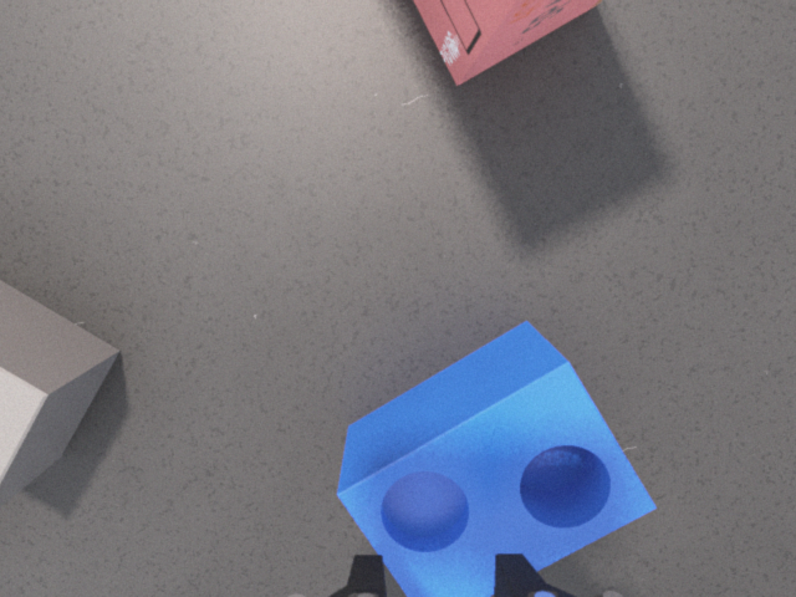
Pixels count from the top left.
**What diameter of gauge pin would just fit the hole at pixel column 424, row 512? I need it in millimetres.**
27

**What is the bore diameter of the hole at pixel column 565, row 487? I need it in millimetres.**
27

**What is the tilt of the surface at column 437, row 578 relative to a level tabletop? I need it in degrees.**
0

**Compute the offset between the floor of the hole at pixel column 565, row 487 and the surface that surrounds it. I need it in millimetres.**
23

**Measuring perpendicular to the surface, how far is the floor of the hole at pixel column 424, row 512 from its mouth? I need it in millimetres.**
8

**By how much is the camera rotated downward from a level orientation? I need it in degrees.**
79

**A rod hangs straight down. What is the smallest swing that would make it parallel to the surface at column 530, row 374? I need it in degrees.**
0

